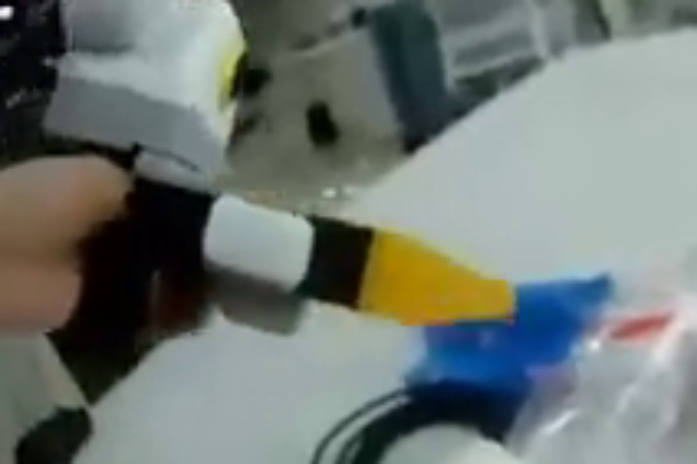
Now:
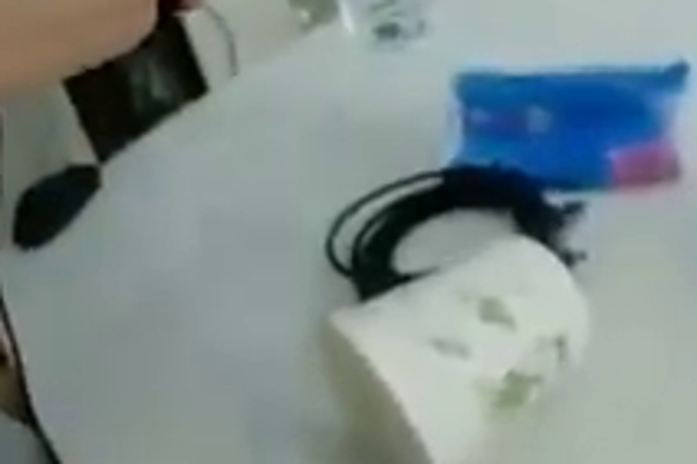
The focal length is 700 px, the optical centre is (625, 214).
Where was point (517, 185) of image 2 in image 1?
[477, 396]
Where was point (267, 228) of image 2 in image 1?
[257, 460]
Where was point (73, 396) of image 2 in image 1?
out of view
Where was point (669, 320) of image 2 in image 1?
out of view
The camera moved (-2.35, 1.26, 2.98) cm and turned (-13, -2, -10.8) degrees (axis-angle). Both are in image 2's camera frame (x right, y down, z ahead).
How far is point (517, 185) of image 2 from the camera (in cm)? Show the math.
In image 1: (477, 396)
Lens distortion: too large to triangulate
Estimated depth ≈ 34.8 cm
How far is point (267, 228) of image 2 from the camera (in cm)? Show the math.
In image 1: (257, 460)
Lens distortion: too large to triangulate
Estimated depth ≈ 37.9 cm
